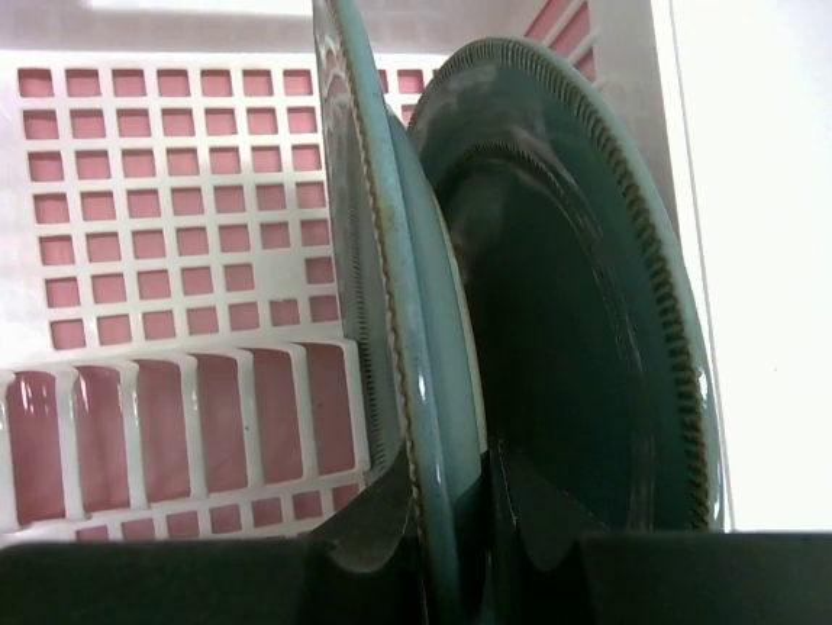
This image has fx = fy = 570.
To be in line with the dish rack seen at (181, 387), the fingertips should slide 0.121 m left.
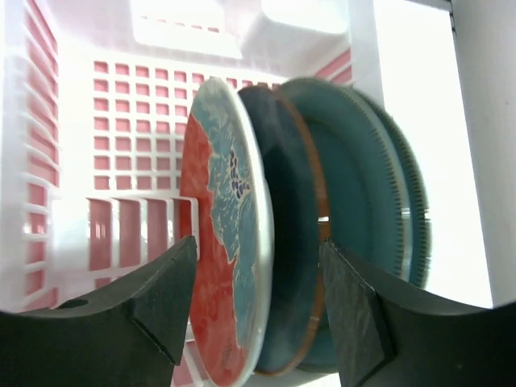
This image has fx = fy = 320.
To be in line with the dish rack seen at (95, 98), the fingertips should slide 0.166 m left.
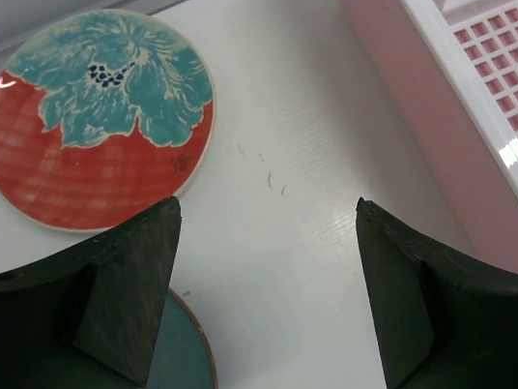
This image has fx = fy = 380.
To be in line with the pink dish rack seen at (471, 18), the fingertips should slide 0.197 m right.
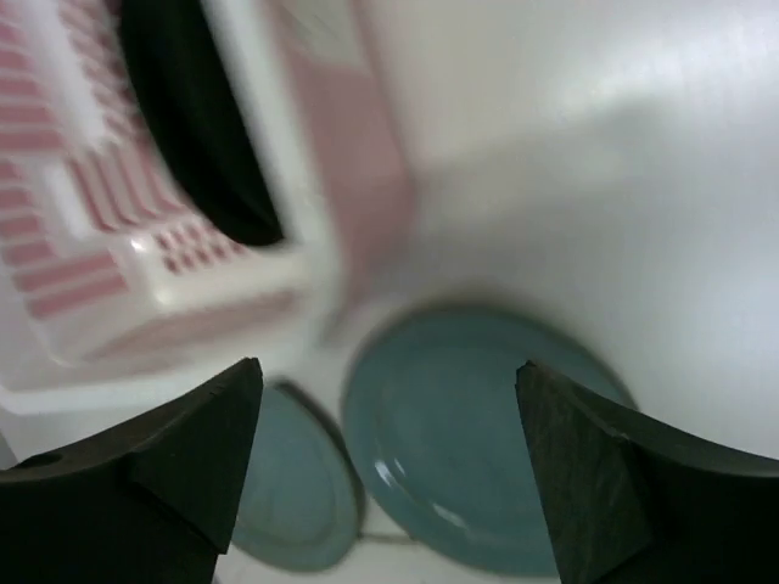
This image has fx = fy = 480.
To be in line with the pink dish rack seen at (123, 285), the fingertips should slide 0.226 m left.
